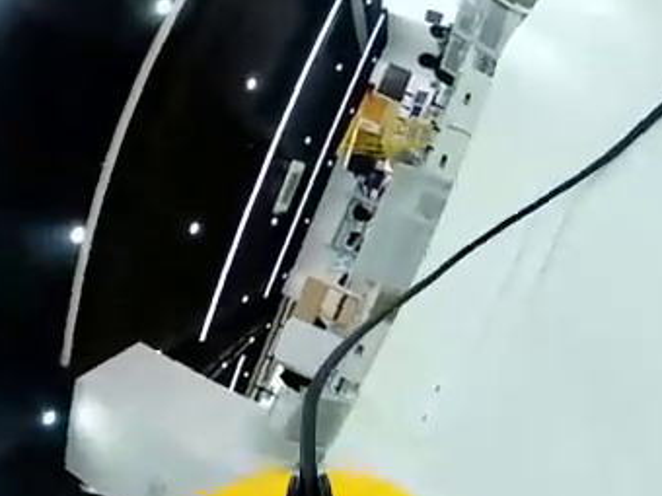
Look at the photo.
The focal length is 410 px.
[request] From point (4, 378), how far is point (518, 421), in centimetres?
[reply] Around 342.5 centimetres
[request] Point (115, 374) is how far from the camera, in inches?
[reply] Around 116.0 inches
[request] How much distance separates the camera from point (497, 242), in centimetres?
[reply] Around 44.6 centimetres
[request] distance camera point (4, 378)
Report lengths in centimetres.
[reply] Around 228.5 centimetres
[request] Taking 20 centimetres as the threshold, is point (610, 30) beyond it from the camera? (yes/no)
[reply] Yes
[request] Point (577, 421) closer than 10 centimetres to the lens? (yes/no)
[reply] No
